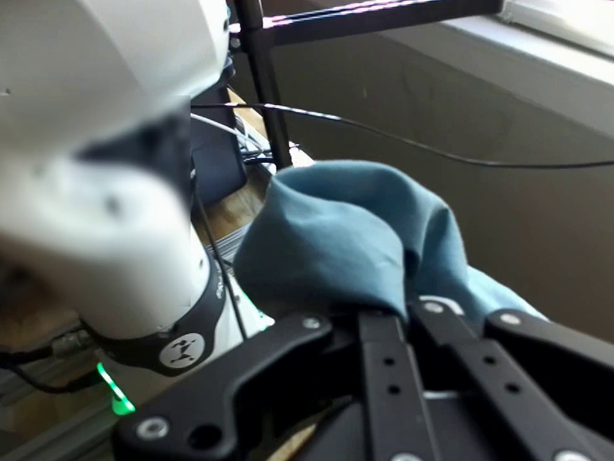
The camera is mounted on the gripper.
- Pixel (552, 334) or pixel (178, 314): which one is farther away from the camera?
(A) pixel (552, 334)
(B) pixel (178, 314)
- B
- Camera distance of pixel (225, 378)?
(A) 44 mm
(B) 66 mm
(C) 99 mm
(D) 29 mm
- C
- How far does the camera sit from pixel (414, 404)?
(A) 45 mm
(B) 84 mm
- B
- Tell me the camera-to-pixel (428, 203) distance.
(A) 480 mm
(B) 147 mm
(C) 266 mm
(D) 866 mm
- B
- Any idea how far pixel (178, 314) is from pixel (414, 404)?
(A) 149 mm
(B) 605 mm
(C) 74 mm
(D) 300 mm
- D
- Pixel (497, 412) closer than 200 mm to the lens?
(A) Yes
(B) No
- A
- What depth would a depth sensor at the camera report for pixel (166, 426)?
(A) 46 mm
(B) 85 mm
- B
